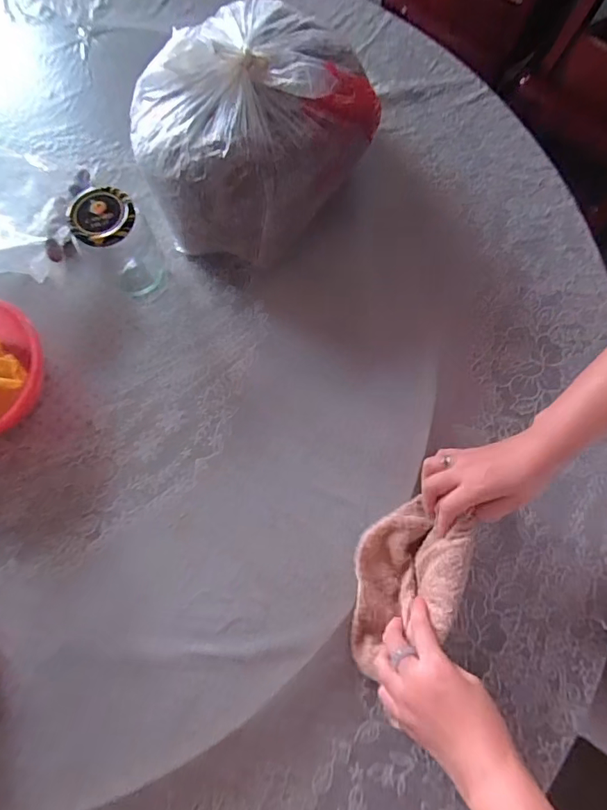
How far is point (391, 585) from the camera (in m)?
0.457
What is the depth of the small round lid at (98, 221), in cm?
50.1
